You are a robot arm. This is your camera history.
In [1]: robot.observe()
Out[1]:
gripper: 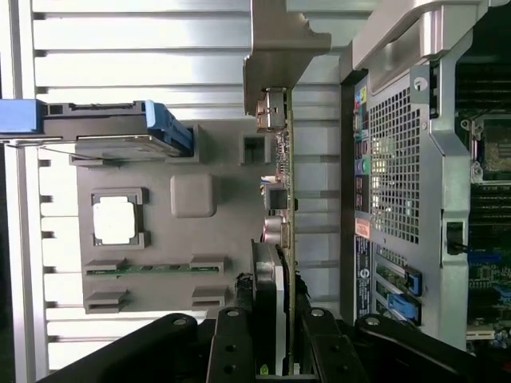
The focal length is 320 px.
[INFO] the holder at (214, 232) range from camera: 349 mm
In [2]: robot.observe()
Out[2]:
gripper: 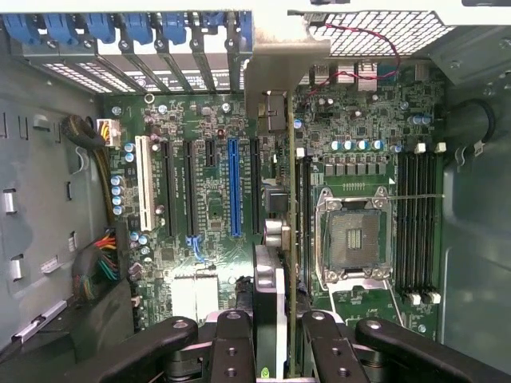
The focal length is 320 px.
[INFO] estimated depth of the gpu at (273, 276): 122 mm
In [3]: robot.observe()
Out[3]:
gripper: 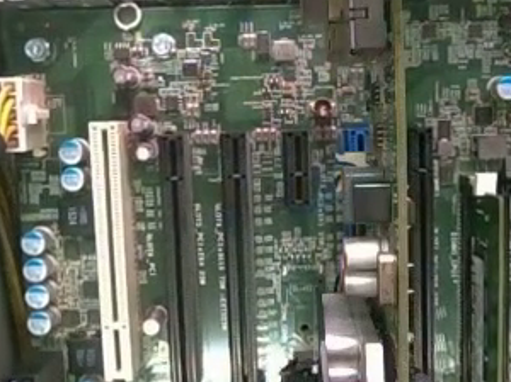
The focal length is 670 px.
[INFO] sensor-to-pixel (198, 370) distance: 237 mm
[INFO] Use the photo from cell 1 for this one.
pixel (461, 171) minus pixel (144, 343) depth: 95 mm
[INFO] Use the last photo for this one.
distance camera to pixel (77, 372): 238 mm
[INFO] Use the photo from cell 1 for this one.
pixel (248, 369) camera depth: 76 mm
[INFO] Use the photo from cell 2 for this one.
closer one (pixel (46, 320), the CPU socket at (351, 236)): pixel (46, 320)
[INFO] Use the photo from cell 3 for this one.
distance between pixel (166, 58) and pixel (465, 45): 102 mm
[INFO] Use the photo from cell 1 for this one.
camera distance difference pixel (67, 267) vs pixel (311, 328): 255 mm
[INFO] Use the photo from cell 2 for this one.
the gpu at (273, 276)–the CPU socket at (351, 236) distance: 209 mm
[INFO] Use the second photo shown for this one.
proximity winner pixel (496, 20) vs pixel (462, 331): pixel (496, 20)
